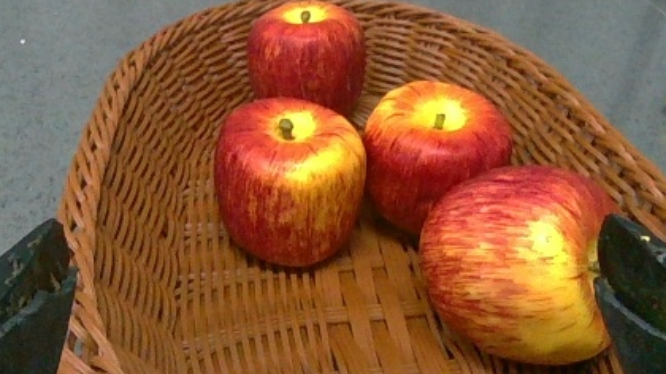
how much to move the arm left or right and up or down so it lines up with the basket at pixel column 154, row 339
Needs 49 millimeters to the left and 124 millimeters down to point at the basket at pixel column 154, row 339.
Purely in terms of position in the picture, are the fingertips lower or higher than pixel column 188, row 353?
The fingertips are higher in the picture.
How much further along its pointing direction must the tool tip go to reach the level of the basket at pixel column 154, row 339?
That'd be 77 millimeters.
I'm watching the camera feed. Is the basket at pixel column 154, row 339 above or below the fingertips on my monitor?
The basket at pixel column 154, row 339 appears below the fingertips in the image.
